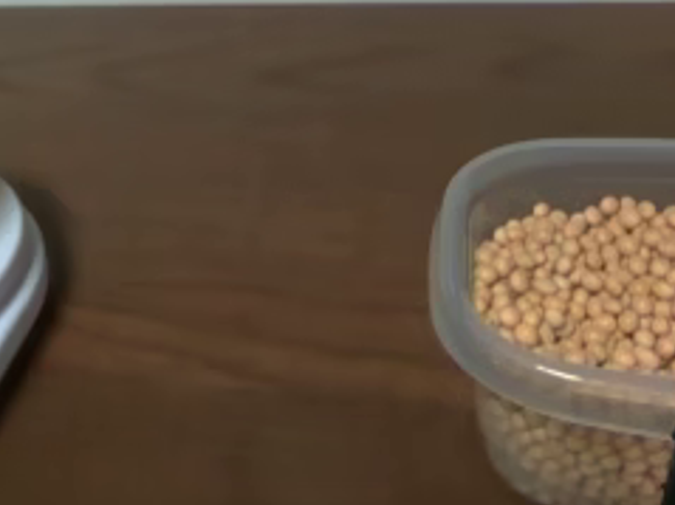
front-most of the spot at pixel (673, 300), the spot at pixel (179, 184): The spot at pixel (673, 300)
estimated depth of the spot at pixel (329, 100): 50 cm
greater camera distance (the spot at pixel (433, 80), the spot at pixel (512, 373)): The spot at pixel (433, 80)
camera distance difference the spot at pixel (136, 60) vs the spot at pixel (108, 325): 19 cm
